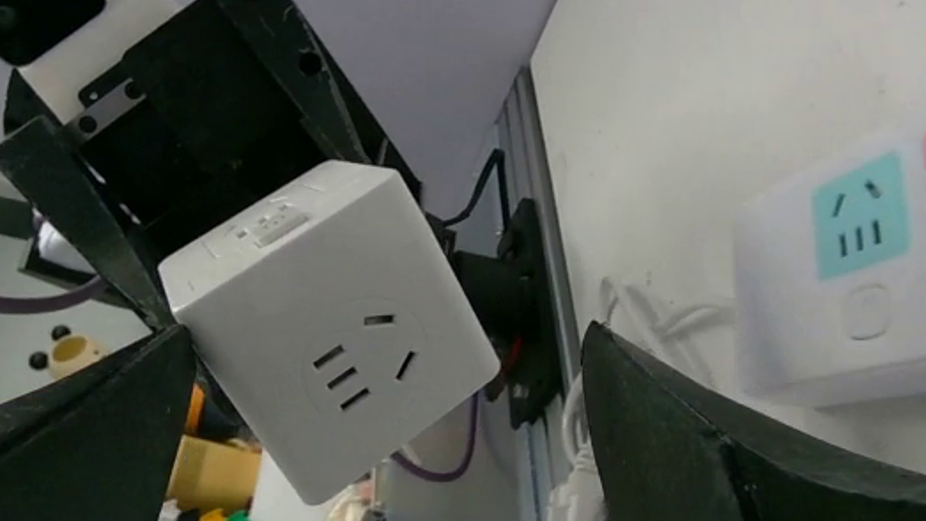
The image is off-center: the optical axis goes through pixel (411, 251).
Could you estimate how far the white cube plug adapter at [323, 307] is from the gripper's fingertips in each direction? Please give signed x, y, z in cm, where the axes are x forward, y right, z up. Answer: (0.6, -1.4, 0.6)
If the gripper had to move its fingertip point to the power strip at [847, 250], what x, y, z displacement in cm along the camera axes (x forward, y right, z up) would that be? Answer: (6.8, 14.3, 1.9)
